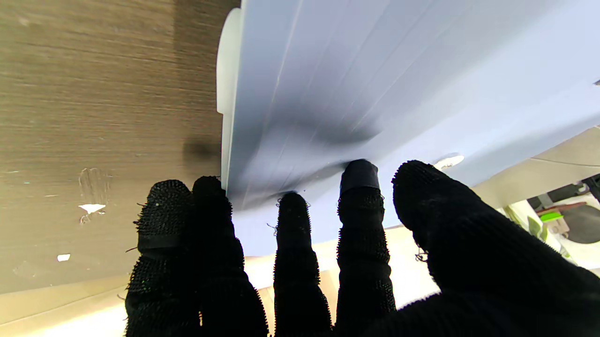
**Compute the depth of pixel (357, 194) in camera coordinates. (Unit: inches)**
roughly 4.9 inches

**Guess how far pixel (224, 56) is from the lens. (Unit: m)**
roughly 0.081 meters

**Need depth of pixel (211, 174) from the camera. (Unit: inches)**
roughly 6.1 inches

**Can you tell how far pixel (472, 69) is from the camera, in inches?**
roughly 3.8 inches

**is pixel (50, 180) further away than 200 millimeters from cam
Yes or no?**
no

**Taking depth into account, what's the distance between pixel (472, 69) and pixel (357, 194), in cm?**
roughly 6.9 centimeters

